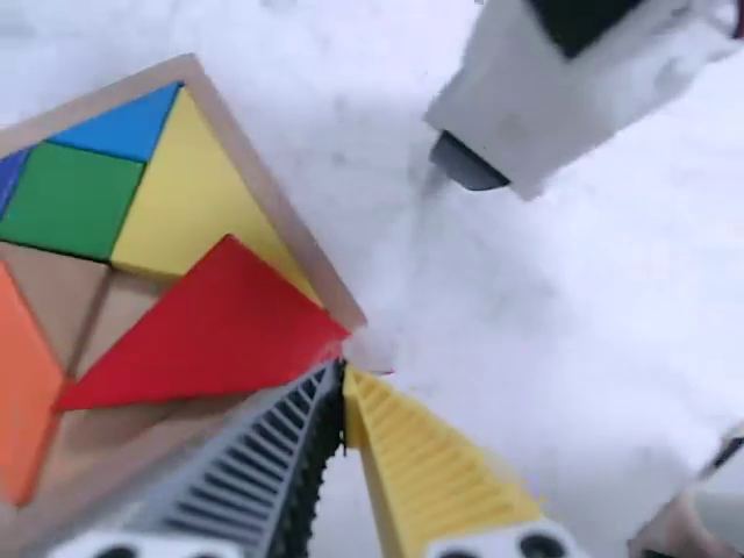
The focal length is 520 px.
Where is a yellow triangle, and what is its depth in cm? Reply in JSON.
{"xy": [192, 198], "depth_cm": 17.9}
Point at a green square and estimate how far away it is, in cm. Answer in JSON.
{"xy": [68, 206], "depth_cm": 17.1}
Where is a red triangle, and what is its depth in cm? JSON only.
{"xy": [234, 330], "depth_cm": 16.2}
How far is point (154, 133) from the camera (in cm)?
18.4
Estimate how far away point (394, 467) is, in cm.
9.4
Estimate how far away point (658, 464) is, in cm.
18.3
